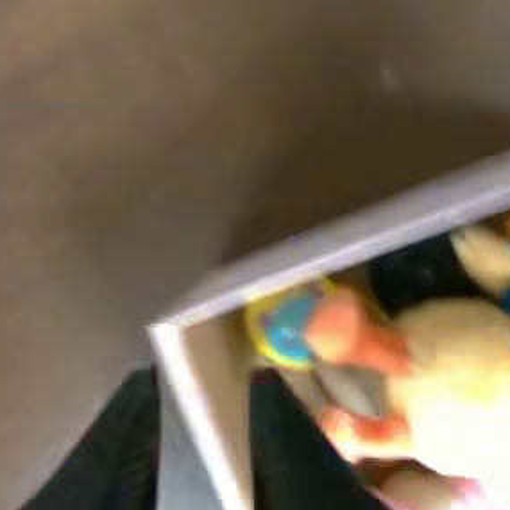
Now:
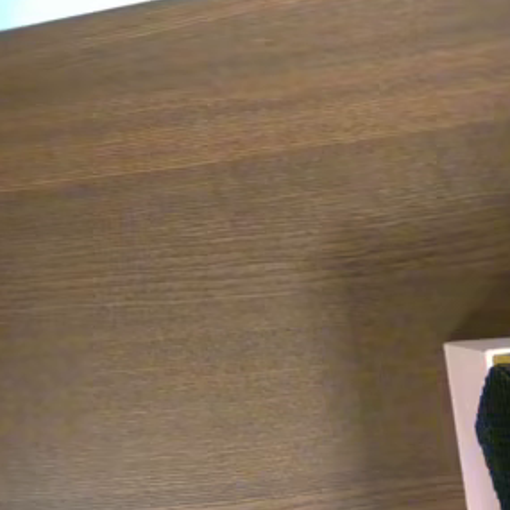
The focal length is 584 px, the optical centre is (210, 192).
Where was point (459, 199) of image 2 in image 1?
[187, 83]
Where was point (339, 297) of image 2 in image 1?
[86, 257]
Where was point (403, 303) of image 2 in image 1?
[159, 239]
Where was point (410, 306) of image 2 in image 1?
[169, 241]
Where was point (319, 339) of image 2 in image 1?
[80, 313]
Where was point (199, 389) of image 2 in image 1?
out of view
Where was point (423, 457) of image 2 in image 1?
hidden
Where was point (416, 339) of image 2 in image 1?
[186, 278]
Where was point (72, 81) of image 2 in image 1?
out of view
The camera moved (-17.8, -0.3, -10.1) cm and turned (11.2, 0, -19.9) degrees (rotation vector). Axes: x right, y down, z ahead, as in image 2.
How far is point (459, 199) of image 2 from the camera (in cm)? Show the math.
Match in image 1: (187, 83)
Lens distortion: small
Corrected for the turn = (187, 83) rotated by (-11.2, 0, 19.9) degrees = (206, 195)
Parallax in x = 206 - 459 = -253 px
Pixels from centre = 206 - 210 = -4 px
Depth = (focal length * move right - pixels from centre * move ahead) / parallax = (584 * (-17.8) - (-4) * (-10.1)) / (-253) = (-10395.2 - 40.4) / (-253) = -10435.6 / (-253) = 41.2 cm
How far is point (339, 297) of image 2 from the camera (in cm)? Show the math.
Match in image 1: (86, 257)
Lens distortion: small
Corrected for the turn = (86, 257) rotated by (-11.2, 0, 19.9) degrees = (46, 326)
Parallax in x = 46 - 339 = -293 px
Pixels from centre = 46 - 210 = -164 px
Depth = (focal length * move right - pixels from centre * move ahead) / parallax = (584 * (-17.8) - (-164) * (-10.1)) / (-293) = (-10395.2 - 1656.4) / (-293) = -12051.6 / (-293) = 41.1 cm
